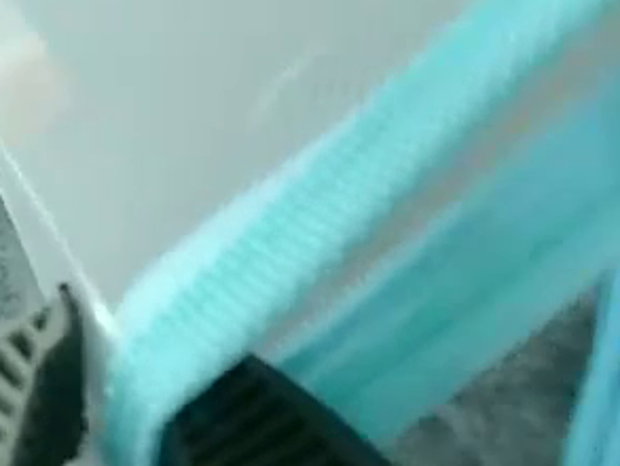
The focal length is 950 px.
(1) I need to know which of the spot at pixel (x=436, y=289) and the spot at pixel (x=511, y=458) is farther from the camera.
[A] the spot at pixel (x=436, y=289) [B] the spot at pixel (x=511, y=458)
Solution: B
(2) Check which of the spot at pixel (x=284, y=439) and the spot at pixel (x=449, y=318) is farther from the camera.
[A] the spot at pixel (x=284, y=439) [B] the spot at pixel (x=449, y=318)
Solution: B
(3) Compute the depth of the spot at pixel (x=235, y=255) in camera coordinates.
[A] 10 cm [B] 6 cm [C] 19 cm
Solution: A
